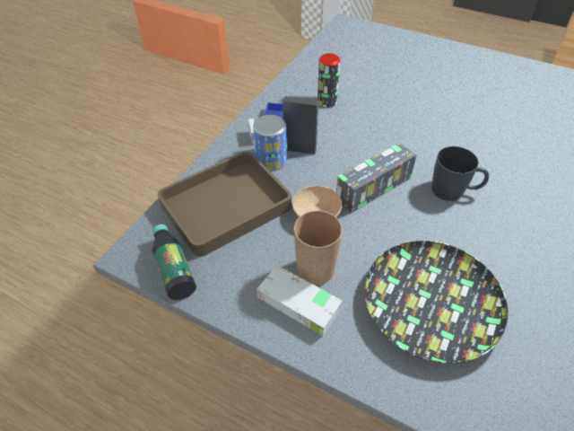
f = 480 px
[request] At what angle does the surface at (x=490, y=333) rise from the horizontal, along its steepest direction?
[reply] 27 degrees
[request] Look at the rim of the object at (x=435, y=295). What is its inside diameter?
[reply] 10 in
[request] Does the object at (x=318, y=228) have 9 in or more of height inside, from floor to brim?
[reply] no
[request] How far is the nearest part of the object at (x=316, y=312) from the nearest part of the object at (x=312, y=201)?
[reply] 5 in
